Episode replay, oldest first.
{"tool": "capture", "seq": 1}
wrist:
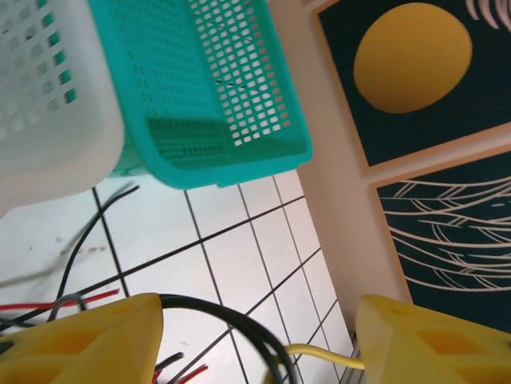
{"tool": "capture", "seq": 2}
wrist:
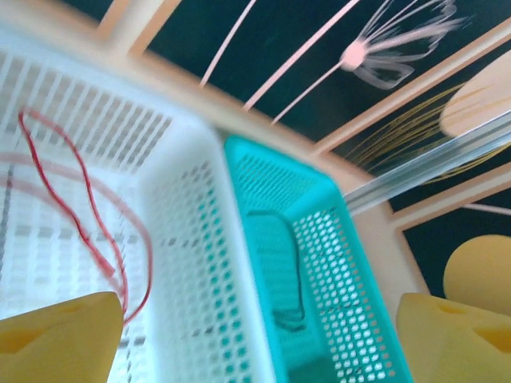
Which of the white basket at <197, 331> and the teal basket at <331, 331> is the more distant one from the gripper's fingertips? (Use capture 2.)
the teal basket
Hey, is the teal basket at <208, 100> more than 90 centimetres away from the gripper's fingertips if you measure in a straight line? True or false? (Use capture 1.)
false
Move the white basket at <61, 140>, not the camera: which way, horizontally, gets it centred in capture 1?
right
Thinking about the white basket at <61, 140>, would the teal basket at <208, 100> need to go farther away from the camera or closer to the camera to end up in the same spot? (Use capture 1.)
closer
